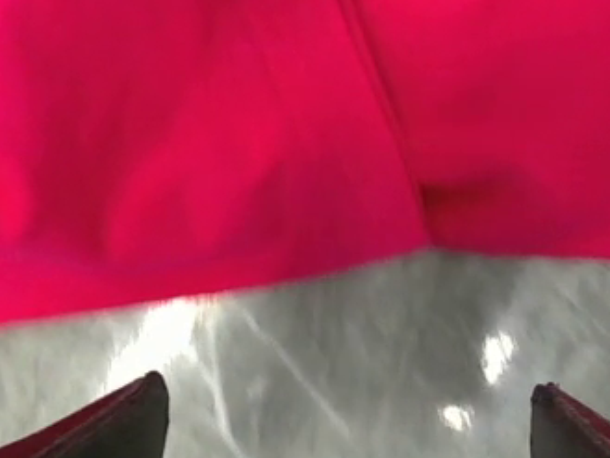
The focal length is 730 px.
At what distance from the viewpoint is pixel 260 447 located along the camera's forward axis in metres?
0.215

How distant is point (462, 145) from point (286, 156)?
48 millimetres

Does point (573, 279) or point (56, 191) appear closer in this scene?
point (56, 191)

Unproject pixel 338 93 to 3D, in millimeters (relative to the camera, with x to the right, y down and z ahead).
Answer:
(9, -36, 198)

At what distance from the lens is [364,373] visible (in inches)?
8.33

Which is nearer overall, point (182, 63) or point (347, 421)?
point (182, 63)

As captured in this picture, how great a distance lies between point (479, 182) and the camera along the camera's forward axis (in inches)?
7.83

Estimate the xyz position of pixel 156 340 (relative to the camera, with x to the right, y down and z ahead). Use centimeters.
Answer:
(-4.3, 3.3, 21.6)

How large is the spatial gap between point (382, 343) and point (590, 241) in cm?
6.6

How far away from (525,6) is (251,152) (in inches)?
3.29

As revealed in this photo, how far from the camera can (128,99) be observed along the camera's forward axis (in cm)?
19.0

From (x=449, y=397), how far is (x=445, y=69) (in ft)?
0.307

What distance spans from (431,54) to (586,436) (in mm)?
122

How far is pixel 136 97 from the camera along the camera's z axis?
0.191 m

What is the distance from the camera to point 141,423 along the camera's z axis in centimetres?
13.2

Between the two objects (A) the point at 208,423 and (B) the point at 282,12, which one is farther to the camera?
(A) the point at 208,423

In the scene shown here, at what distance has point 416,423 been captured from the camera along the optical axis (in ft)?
0.693

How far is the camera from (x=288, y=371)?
21.3 cm

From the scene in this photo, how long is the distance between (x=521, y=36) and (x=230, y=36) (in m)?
0.078

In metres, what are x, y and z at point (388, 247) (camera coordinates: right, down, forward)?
(0.024, 0.005, 0.204)

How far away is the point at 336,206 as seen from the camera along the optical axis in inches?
7.97
